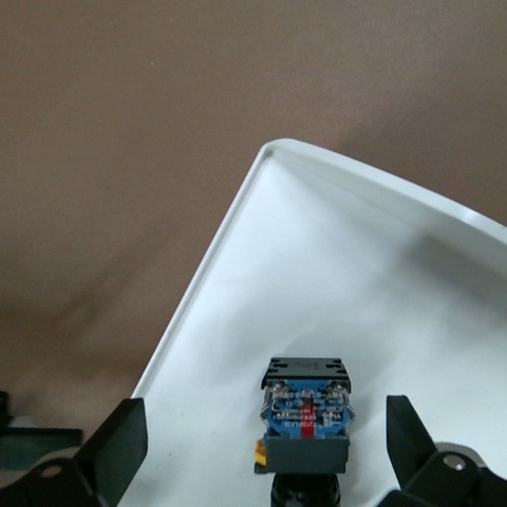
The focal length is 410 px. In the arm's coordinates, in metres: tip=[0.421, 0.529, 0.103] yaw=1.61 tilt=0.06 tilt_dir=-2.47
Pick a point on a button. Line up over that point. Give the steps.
Button: pixel (261, 459)
Spot straight below the gripper: (266, 403)
Gap right in the image ≈ -0.002 m
Gap up in the image ≈ -0.024 m
Image right, in the arm's axes = (cos(yaw), sin(yaw)) = (cos(1.61), sin(1.61)) = (-0.039, 0.999)
Image up, in the arm's axes = (-sin(yaw), cos(yaw)) = (-0.999, -0.039)
Move = gap right × image right + gap up × image up = -0.002 × (-0.039, 0.999) + (-0.024) × (-0.999, -0.039) = (0.024, -0.001) m
New position = tip + move = (0.421, 0.529) + (0.024, -0.001) = (0.445, 0.528) m
Distance to move = √(0.024² + (-0.001)²) = 0.024 m
Lined up already (within 0.02 m)? 0.024 ≥ 0.02, so no
